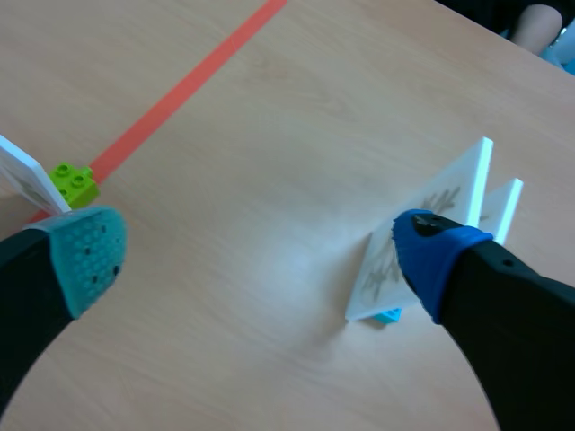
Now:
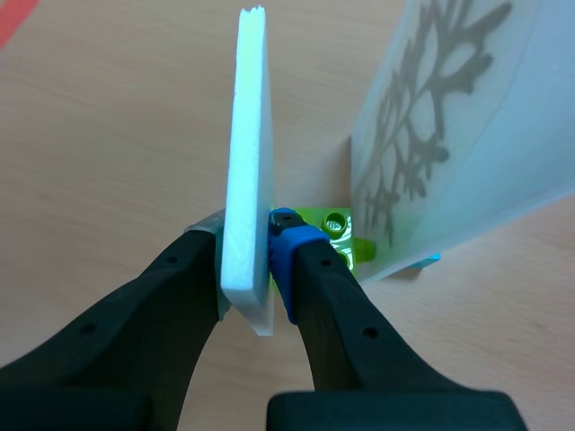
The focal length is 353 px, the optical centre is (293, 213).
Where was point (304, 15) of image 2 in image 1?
[358, 142]
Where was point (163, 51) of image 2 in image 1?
[266, 143]
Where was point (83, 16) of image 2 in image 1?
[219, 105]
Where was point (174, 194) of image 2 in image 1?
[257, 239]
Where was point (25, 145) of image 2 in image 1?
[171, 183]
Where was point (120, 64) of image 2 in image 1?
[237, 144]
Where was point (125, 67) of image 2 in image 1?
[240, 147]
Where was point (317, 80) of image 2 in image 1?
[358, 188]
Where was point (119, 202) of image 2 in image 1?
[222, 235]
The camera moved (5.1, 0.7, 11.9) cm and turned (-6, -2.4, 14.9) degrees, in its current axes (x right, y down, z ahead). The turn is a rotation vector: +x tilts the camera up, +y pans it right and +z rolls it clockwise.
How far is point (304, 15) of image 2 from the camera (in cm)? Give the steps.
Same point in image 1: (358, 142)
Lens distortion: small
Corrected for the turn = (358, 142) rotated by (6, 2.4, -14.9) degrees = (349, 85)
Shift in y = 85 - 15 = 70 px
Pixels from centre = 85 - 213 = -128 px
Depth = (focal length * move down - pixels from centre * move ahead) / shift = (353 * 0.7 - (-128) * 11.9) / 70 = (247.1 - (-1523.2)) / 70 = 1770.3 / 70 = 25.3 cm
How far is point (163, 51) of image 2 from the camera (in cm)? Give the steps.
Same point in image 1: (266, 143)
Lens distortion: small
Corrected for the turn = (266, 143) rotated by (6, 2.4, -14.9) degrees = (258, 112)
Shift in x = 258 - 163 = 95 px
Pixels from centre = 258 - 293 = -35 px
Depth = (focal length * move right - pixels from centre * move ahead) / shift = (353 * 5.1 - (-35) * 11.9) / 95 = (1800.3 - (-416.5)) / 95 = 2216.8 / 95 = 23.3 cm
